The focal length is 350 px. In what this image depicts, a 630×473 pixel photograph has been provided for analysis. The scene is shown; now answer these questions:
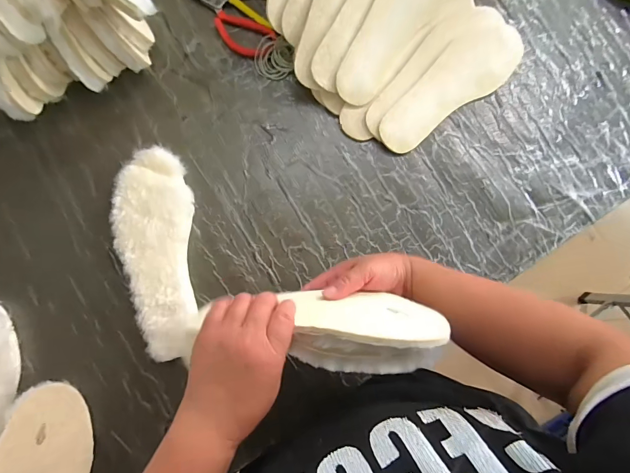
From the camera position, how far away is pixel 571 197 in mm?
520

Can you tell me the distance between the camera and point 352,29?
484 millimetres

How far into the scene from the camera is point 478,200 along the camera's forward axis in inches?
20.30

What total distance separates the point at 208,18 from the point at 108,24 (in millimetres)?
147

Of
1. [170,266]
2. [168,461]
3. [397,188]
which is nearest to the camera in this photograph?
[168,461]

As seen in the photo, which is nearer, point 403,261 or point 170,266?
point 403,261

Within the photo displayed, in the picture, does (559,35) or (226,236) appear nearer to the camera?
(226,236)

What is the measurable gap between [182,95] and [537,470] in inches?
22.20

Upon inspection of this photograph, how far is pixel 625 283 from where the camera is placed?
132.9 cm

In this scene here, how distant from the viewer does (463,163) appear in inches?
20.66

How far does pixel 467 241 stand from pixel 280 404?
0.34 meters

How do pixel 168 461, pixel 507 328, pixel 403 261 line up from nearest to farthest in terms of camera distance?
pixel 168 461
pixel 507 328
pixel 403 261

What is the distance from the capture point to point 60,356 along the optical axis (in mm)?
458

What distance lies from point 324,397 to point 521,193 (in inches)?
16.01

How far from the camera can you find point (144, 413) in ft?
1.50

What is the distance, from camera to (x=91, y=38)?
0.45 m

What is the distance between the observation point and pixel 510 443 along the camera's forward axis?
20.5 centimetres

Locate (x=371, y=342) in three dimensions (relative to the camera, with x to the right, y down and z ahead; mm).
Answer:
(50, 94, 309)

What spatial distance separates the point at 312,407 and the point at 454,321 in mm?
227

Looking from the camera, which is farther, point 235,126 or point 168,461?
point 235,126

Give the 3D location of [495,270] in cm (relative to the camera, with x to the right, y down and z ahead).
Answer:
(25.9, 4.9, 50.2)

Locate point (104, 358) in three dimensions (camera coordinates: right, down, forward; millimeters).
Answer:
(-275, 160, 462)

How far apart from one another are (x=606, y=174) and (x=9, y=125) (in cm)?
85.6
